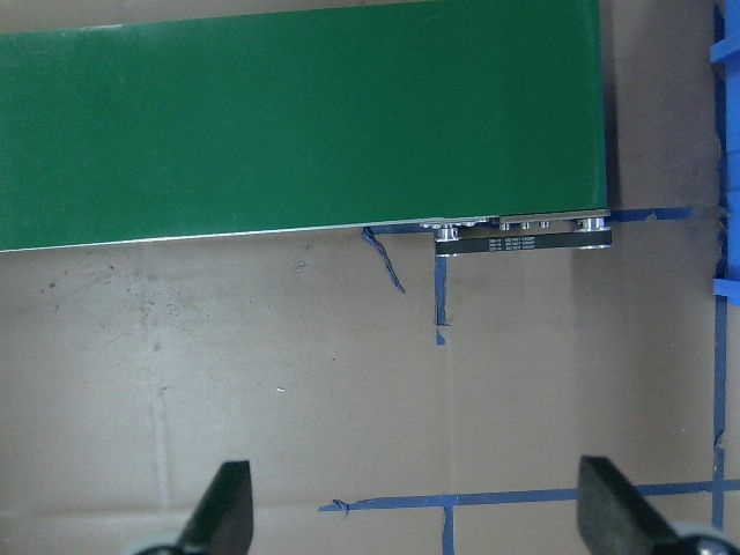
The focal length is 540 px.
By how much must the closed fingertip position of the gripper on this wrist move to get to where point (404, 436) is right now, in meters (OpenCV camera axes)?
(0.016, 0.080, 0.305)

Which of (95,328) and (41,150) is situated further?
(95,328)

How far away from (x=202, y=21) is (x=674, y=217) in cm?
39.9

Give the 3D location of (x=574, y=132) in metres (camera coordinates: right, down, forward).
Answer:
(0.141, -0.101, 0.375)

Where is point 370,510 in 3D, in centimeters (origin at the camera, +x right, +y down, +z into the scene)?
(-0.2, 20.4, 47.0)

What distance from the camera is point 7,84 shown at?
374 mm

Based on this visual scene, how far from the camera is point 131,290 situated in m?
0.455

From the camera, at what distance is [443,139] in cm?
37.6

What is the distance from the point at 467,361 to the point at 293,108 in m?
0.249

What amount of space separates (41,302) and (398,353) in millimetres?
307

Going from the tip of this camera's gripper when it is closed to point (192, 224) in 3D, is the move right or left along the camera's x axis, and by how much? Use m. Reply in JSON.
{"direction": "left", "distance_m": 0.139}

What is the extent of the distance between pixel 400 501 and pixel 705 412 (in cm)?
27.5

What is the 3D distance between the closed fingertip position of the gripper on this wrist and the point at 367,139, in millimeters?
266

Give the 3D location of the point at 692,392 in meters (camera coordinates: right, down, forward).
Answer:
(0.275, 0.099, 0.461)

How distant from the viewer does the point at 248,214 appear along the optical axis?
37.9cm

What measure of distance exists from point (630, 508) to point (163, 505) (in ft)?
1.484

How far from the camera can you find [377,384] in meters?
0.461

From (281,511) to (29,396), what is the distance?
24.0 centimetres

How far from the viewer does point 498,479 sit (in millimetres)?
467

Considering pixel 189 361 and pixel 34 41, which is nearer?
pixel 34 41

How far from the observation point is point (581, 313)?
45.6cm

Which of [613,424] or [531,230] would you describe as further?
[613,424]

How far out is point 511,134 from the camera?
375 millimetres

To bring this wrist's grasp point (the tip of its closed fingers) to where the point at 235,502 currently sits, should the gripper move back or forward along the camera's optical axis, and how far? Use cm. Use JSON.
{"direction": "back", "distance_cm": 3.1}

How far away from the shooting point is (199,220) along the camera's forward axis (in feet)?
1.245
